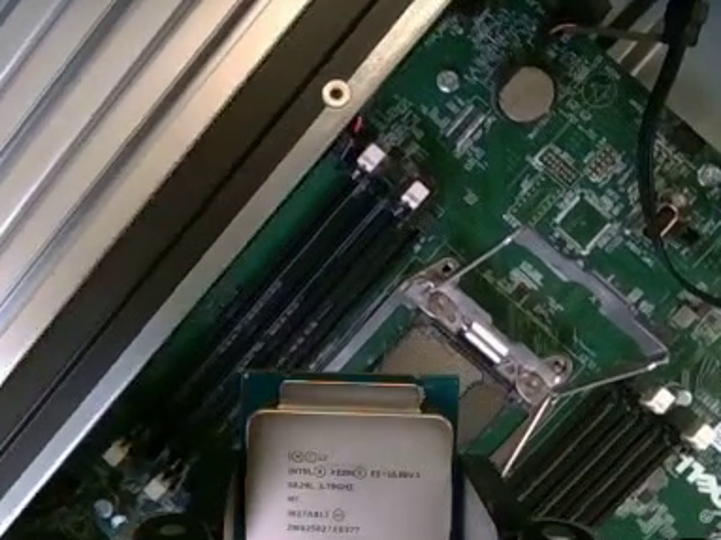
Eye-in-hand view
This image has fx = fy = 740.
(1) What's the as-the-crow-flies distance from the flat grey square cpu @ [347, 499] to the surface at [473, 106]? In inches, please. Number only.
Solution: 7.2
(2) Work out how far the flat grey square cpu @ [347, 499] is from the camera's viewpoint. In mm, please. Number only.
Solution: 136
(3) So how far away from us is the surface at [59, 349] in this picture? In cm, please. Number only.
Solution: 13.4
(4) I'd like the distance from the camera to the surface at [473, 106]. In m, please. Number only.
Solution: 0.279
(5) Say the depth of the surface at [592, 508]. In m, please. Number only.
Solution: 0.292
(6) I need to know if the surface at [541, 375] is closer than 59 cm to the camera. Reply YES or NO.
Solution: YES.
